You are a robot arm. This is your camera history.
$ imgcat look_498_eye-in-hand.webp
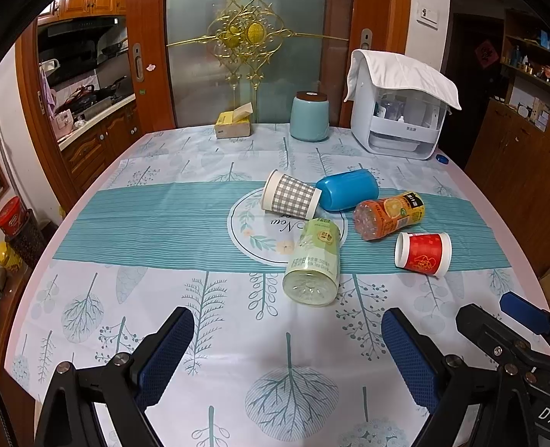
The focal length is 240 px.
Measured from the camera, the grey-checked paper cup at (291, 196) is 36cm away.
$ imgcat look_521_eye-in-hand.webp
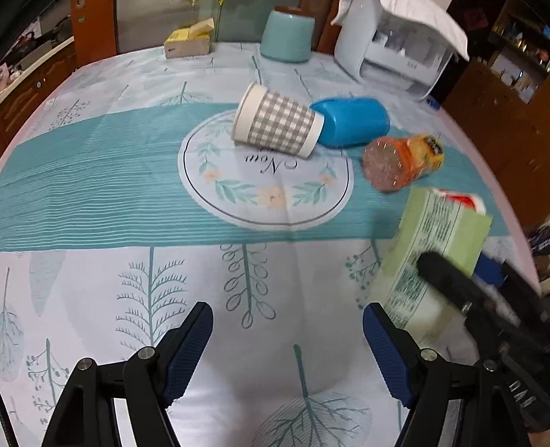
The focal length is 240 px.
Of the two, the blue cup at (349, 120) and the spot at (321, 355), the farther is the blue cup at (349, 120).
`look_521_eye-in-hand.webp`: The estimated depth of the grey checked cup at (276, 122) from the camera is 22cm.
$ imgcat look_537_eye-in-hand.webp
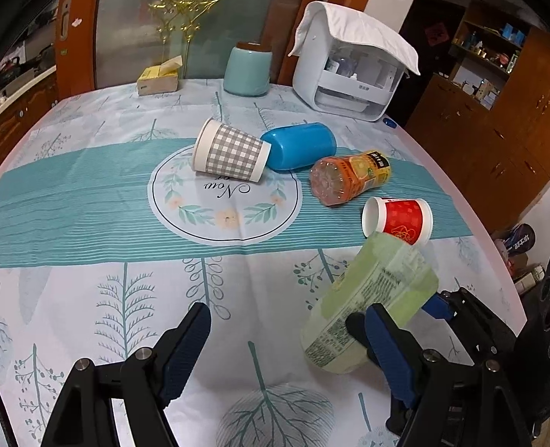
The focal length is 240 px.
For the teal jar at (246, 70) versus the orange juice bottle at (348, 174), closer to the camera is the orange juice bottle.
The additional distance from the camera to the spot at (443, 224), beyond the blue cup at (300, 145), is 6cm.
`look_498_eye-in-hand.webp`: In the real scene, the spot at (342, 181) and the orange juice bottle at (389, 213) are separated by 10cm, point to point.
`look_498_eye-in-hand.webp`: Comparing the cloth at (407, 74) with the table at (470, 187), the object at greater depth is the table.
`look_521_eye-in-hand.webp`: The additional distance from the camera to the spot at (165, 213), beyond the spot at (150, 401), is 15cm.
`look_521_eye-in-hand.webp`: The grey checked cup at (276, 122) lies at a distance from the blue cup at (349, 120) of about 10cm.
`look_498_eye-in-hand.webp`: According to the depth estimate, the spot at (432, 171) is 57cm from the camera.
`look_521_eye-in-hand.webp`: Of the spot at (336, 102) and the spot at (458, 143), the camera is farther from the spot at (458, 143).
